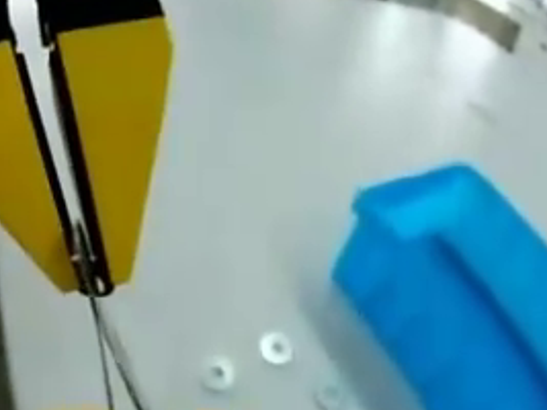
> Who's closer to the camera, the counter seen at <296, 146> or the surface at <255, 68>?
counter seen at <296, 146>
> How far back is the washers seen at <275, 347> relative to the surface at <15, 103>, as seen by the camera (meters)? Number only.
0.136
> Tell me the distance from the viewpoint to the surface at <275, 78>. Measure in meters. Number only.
0.424
